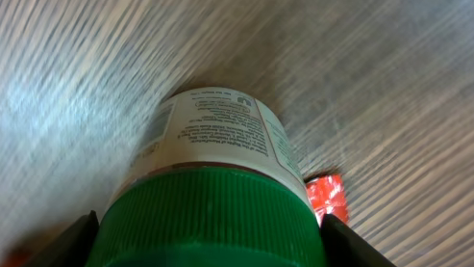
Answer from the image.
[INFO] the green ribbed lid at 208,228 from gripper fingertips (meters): 0.034
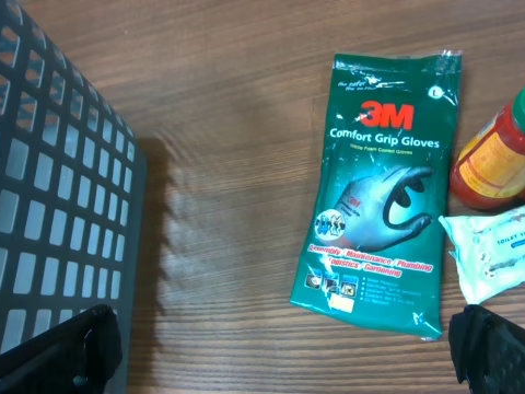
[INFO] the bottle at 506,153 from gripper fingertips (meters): 0.230
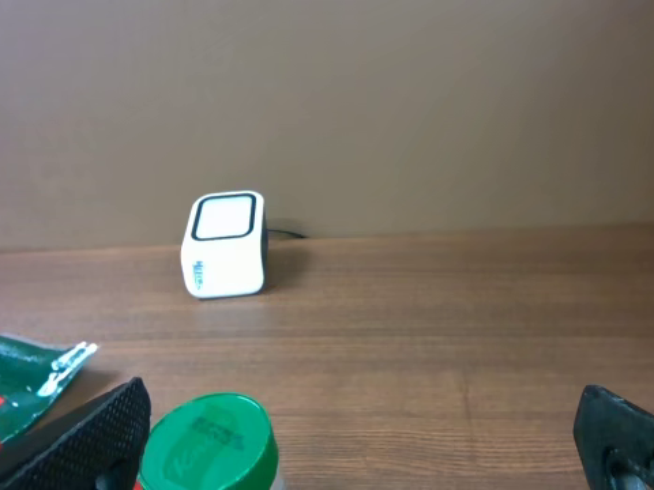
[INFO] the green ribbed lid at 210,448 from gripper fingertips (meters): 0.156
